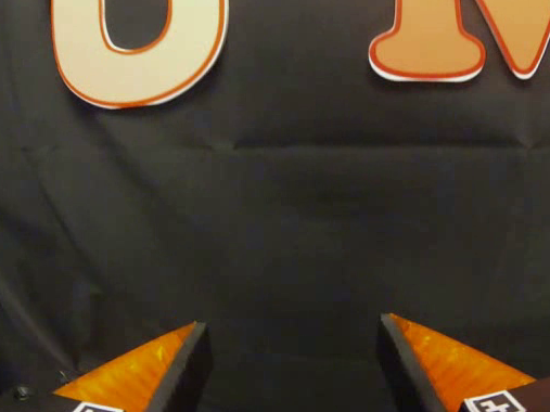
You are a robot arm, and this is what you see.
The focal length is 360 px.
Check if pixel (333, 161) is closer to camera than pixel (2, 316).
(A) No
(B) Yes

(B)

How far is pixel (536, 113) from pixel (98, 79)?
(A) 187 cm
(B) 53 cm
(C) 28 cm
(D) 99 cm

(B)

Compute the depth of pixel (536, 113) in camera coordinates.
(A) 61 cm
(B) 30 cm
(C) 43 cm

(B)

